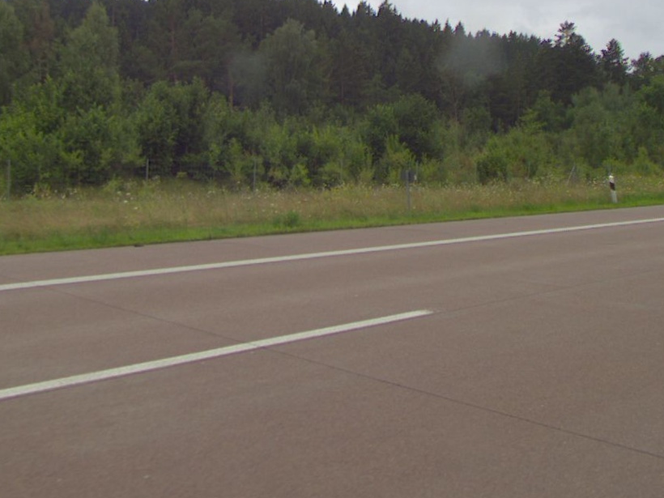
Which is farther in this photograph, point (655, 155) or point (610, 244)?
point (655, 155)

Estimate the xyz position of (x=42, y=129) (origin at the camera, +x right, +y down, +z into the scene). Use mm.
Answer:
(-10966, -4281, 29185)

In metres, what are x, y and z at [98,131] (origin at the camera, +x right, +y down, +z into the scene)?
(-9.92, -4.74, 33.04)

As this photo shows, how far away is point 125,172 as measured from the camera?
35.0 m

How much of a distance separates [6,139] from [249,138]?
13645 millimetres

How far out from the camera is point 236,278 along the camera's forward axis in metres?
9.85

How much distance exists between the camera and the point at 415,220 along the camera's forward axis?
1928 centimetres

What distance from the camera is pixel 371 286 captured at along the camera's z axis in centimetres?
958

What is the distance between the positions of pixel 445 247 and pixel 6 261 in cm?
705

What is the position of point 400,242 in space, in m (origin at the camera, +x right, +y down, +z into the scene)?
(1.17, -0.13, 14.46)

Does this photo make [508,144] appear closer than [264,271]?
No

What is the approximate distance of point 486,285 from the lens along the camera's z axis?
32.4 feet

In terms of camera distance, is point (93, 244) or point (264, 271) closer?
point (264, 271)

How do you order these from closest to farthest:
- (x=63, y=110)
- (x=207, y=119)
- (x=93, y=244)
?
1. (x=93, y=244)
2. (x=63, y=110)
3. (x=207, y=119)

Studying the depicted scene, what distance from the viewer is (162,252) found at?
1199 centimetres

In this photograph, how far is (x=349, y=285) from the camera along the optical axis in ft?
31.4

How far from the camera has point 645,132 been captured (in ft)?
273

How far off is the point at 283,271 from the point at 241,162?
26.4 m

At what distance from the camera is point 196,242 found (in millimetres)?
13747

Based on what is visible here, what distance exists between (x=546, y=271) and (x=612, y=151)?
68001 mm

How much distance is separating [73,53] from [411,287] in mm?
44824

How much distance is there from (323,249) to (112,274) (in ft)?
13.4

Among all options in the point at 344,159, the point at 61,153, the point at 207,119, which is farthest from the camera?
the point at 344,159
